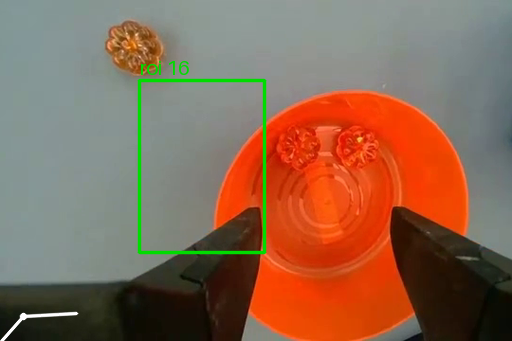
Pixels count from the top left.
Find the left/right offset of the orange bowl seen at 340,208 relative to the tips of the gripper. 14 millimetres right.
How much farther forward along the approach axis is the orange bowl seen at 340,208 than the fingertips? 65 millimetres.
